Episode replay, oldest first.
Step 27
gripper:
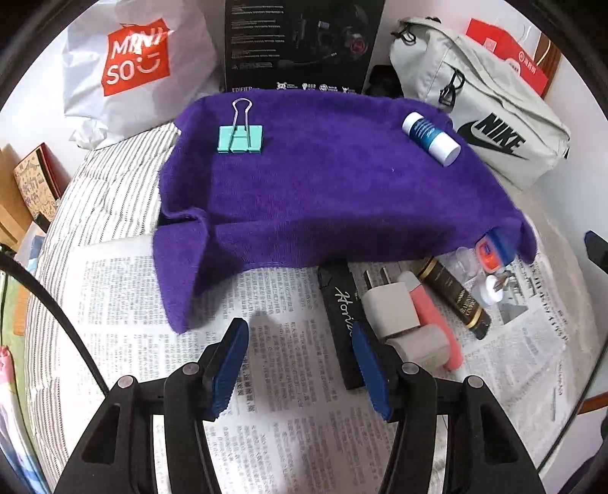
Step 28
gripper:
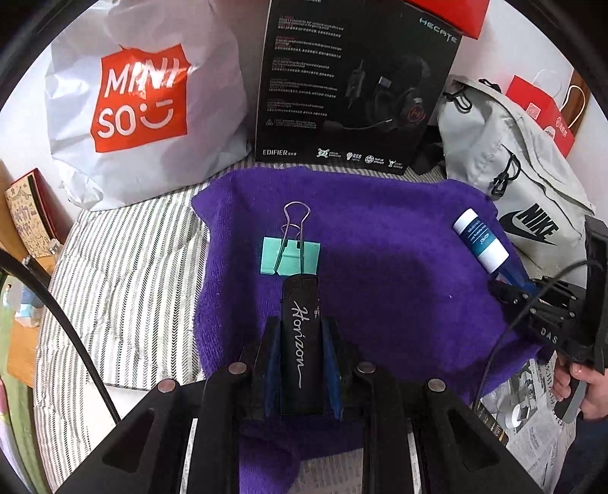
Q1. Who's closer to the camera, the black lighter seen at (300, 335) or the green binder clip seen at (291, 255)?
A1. The black lighter

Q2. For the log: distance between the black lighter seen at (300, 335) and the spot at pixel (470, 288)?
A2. Roughly 19.3 centimetres

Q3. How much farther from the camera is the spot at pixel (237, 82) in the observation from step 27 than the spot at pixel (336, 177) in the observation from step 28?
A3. 4.5 centimetres

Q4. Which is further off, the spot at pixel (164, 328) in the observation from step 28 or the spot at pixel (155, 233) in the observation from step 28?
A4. The spot at pixel (155, 233) in the observation from step 28

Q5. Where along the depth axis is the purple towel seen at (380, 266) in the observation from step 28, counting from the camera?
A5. Roughly 19.1 centimetres

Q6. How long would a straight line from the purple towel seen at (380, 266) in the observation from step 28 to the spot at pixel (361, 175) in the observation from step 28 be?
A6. Roughly 8.9 centimetres

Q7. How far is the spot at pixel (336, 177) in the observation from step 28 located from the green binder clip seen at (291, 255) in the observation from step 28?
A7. Roughly 9.1 centimetres

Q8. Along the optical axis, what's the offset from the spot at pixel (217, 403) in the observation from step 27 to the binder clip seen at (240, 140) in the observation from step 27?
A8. Roughly 12.5 centimetres

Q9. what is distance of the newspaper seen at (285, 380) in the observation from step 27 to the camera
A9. Roughly 11.9 centimetres

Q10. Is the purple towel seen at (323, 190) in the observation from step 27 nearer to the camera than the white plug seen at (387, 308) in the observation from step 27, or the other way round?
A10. The white plug

